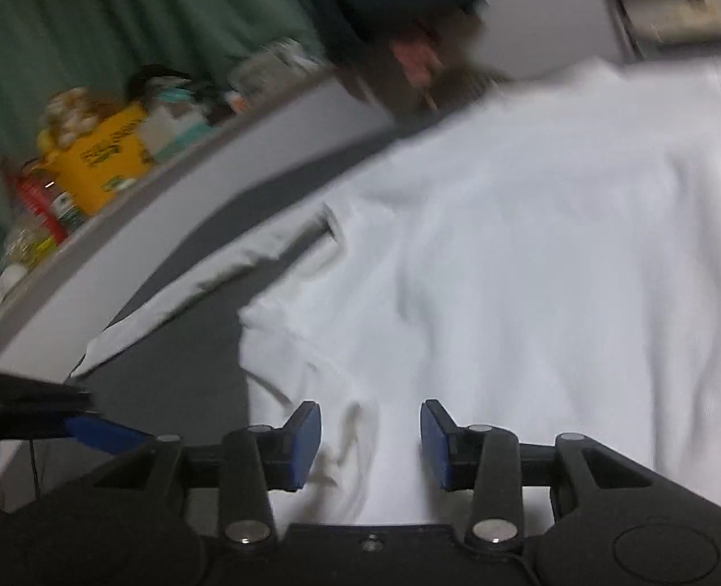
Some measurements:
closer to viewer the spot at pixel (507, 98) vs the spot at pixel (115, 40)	The spot at pixel (507, 98)
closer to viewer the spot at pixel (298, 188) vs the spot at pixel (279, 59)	The spot at pixel (298, 188)
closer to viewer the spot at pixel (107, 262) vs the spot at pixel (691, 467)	The spot at pixel (691, 467)
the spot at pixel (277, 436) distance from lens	97 mm
